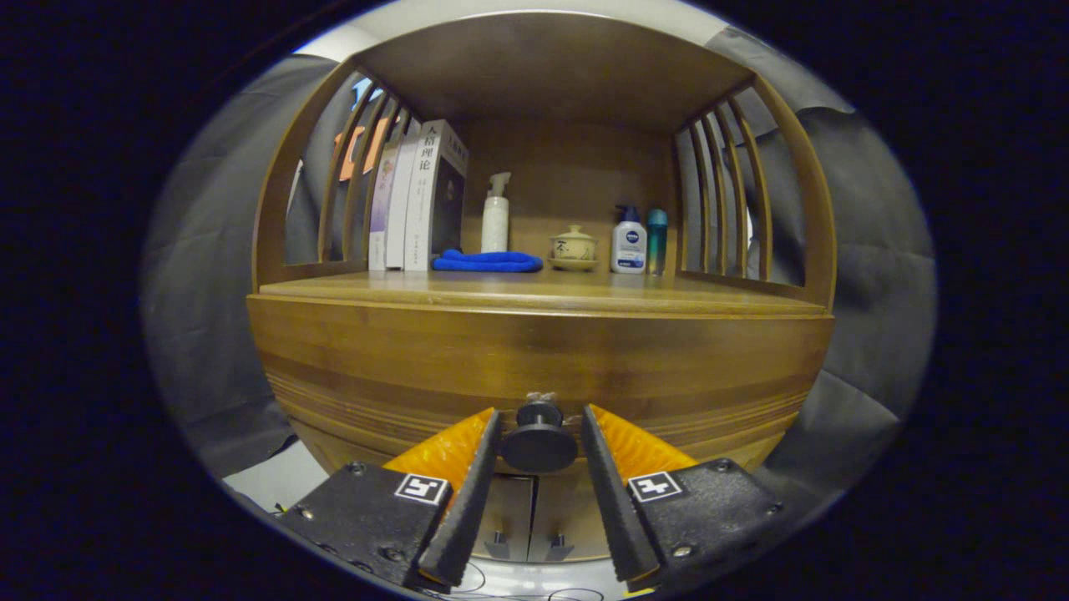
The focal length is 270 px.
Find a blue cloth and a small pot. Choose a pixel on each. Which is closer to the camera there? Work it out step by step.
Blue cloth: pixel (454, 261), depth: about 33.4 cm
Small pot: pixel (573, 244), depth: about 40.0 cm
Comparison: 33.4 < 40.0
Closer to the camera: blue cloth
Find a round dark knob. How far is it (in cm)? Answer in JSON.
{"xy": [539, 449], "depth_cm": 11.4}
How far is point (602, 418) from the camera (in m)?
0.14
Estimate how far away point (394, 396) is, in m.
0.15
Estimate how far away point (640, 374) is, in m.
0.15
